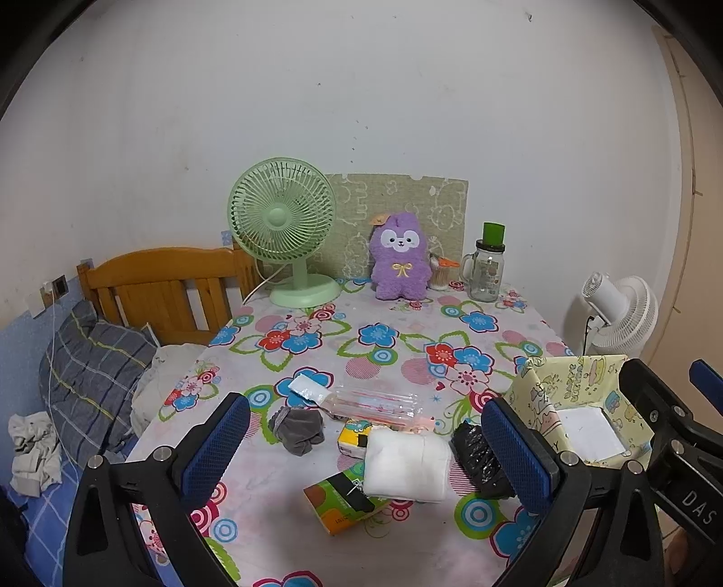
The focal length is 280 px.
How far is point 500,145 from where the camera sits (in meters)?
0.582

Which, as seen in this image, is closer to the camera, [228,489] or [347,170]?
[228,489]

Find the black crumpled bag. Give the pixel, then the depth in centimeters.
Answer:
(479,456), 24.9 centimeters

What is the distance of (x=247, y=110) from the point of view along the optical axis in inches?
21.69

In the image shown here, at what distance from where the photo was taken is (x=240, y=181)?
1.473 ft

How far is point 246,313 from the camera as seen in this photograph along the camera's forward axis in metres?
0.592

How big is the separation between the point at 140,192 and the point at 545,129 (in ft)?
4.189

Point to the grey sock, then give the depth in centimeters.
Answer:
(298, 429), 28.3 centimeters

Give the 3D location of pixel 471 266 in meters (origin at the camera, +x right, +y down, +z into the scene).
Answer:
(0.274, -0.124, 0.667)

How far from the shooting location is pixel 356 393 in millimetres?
321

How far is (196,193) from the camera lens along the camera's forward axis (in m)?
0.657

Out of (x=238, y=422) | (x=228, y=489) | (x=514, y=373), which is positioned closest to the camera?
(x=238, y=422)

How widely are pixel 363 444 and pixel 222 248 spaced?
686mm

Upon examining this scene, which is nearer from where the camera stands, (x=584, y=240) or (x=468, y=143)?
(x=468, y=143)

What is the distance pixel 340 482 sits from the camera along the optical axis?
0.767 ft

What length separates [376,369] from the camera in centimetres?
42.9

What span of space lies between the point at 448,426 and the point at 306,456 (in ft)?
0.583

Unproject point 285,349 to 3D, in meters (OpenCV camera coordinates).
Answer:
(-0.140, 0.060, 0.476)

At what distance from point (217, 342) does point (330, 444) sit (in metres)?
0.325
